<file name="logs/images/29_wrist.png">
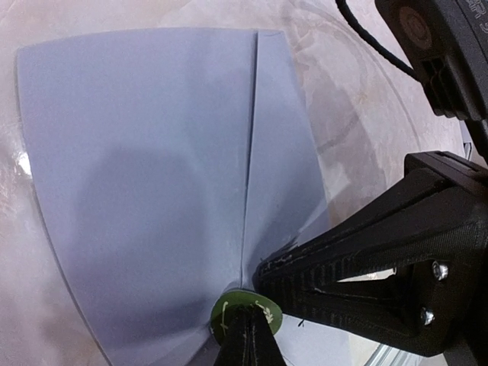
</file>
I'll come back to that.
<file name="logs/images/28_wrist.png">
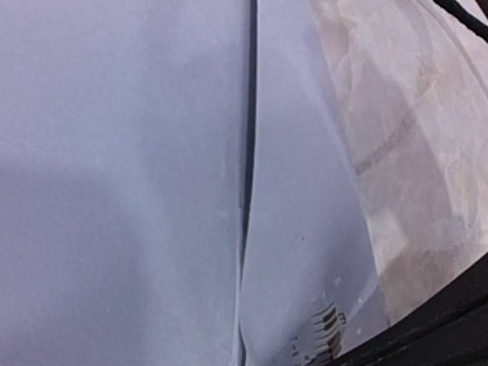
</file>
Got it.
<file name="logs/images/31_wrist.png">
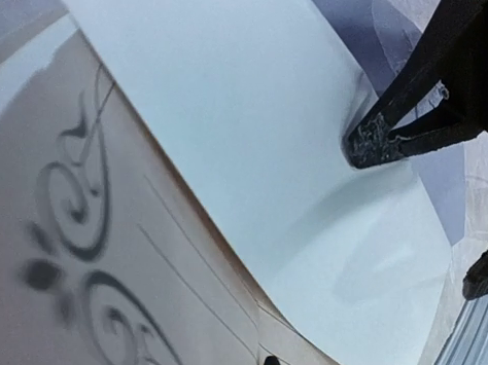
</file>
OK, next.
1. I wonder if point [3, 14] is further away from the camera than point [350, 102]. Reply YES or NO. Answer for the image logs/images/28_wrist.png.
NO
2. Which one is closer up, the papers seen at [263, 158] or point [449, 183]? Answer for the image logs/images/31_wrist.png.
The papers seen at [263, 158]
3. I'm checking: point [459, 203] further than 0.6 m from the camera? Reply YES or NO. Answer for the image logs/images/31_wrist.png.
NO
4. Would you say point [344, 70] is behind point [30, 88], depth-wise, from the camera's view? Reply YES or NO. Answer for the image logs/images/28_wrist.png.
YES
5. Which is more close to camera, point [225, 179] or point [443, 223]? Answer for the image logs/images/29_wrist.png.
Point [443, 223]
